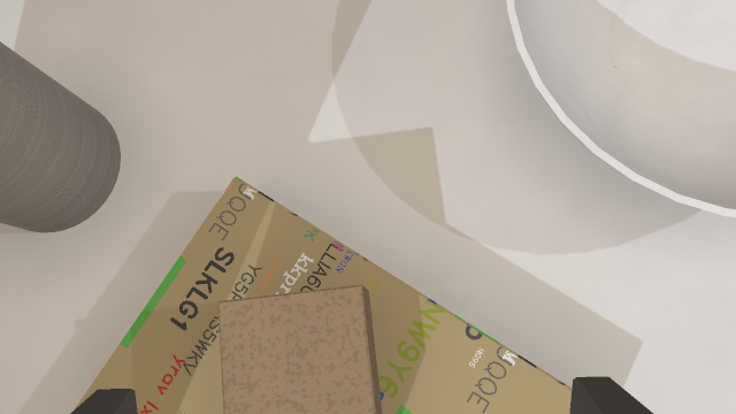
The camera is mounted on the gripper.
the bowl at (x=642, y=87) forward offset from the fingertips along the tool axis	184 millimetres
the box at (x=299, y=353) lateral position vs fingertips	Left 20 millimetres
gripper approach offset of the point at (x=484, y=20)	214 millimetres
